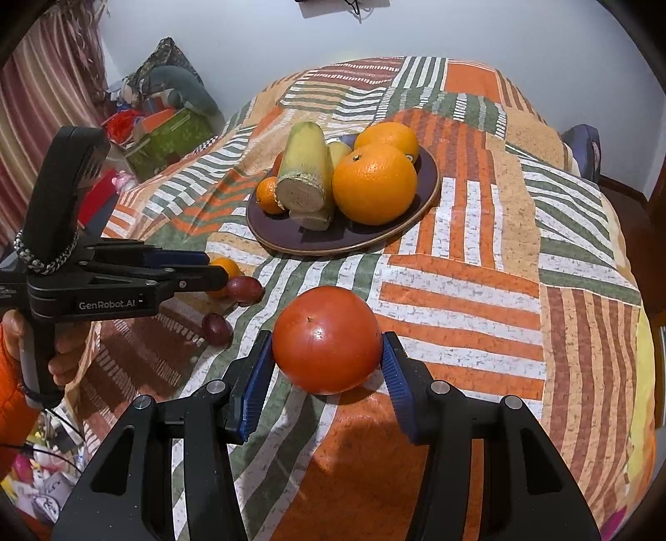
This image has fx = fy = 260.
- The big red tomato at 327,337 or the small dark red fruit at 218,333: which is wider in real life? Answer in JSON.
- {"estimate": "big red tomato"}
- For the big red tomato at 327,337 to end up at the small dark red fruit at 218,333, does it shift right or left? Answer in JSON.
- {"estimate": "left"}
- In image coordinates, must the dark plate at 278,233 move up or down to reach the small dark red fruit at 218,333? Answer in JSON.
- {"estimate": "down"}
